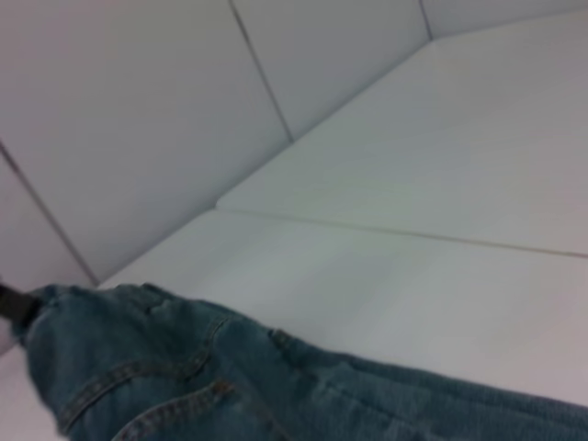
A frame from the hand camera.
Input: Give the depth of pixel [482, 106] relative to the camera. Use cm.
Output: 70.7
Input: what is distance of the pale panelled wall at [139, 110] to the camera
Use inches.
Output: 28.8
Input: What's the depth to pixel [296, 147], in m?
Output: 0.885
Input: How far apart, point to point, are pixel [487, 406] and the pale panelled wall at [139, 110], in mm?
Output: 578
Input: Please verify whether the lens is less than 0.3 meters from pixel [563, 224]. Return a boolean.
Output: False
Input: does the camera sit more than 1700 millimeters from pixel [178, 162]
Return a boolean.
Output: False
